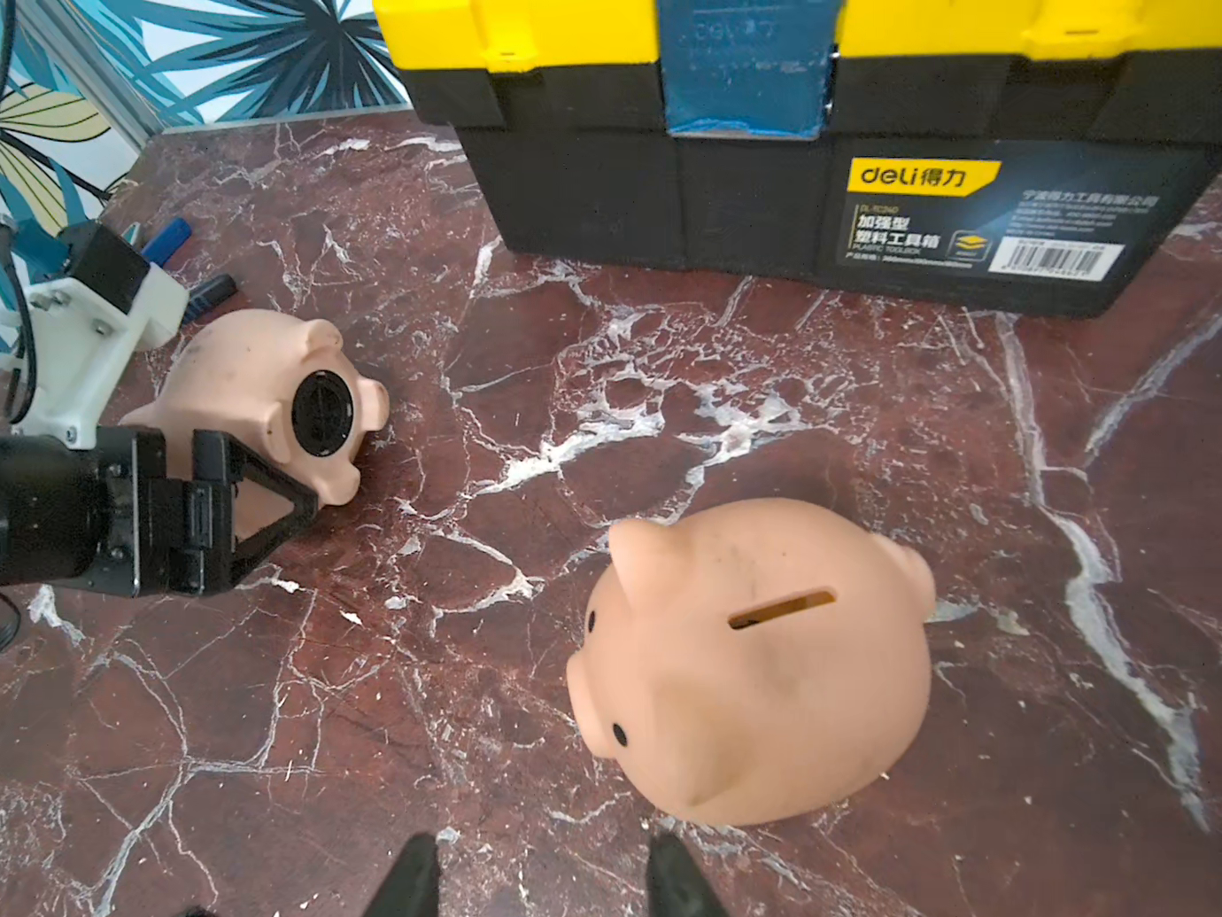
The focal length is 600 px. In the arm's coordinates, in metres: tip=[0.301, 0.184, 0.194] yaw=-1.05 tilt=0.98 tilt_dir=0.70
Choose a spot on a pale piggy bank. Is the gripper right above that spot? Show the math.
Pale piggy bank: pixel (750, 666)
Going straight down, the gripper lands at: (655, 866)
Gap right in the image ≈ 0.041 m
Gap up in the image ≈ 0.048 m
Image right, in the arm's axes = (cos(yaw), sin(yaw)) = (cos(-1.05), sin(-1.05)) = (0.498, -0.867)
Image up, in the arm's axes = (-sin(yaw), cos(yaw)) = (0.867, 0.498)
Move = gap right × image right + gap up × image up = 0.041 × (0.498, -0.867) + 0.048 × (0.867, 0.498) = (0.062, -0.012) m
Target = tip + move = (0.301, 0.184) + (0.062, -0.012) = (0.363, 0.172) m
Length of the move = √(0.062² + (-0.012)²) = 0.063 m
Lined up (within 0.02 m)? 0.063 ≥ 0.02, so no
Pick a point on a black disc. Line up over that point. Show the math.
Black disc: pixel (325, 396)
Going straight down, the gripper lands at: (655, 866)
Gap right in the image ≈ -0.152 m
Gap up in the image ≈ 0.209 m
Image right, in the arm's axes = (cos(yaw), sin(yaw)) = (cos(-1.05), sin(-1.05)) = (0.498, -0.867)
Image up, in the arm's axes = (-sin(yaw), cos(yaw)) = (0.867, 0.498)
Move = gap right × image right + gap up × image up = -0.152 × (0.498, -0.867) + 0.209 × (0.867, 0.498) = (0.106, 0.236) m
Target = tip + move = (0.301, 0.184) + (0.106, 0.236) = (0.407, 0.420) m
Length of the move = √(0.106² + 0.236²) = 0.259 m
Lined up before the move (within 0.02 m)? 0.259 ≥ 0.02, so no
